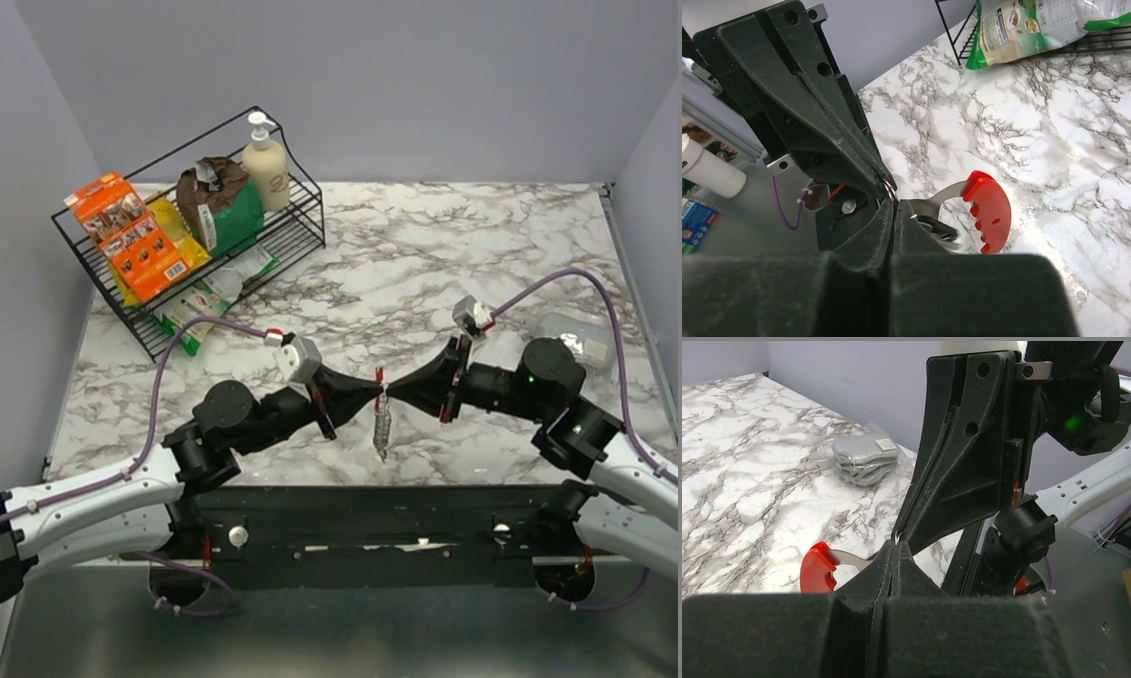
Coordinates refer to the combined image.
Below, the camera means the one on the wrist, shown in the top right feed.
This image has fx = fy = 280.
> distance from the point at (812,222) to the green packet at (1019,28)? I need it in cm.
50.0 cm.
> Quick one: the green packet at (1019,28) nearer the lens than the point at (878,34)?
Yes.
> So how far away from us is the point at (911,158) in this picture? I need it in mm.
501 mm.
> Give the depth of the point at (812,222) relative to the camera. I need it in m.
0.526 m.
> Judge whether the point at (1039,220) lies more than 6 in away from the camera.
Yes.
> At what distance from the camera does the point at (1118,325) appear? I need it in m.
0.261 m.
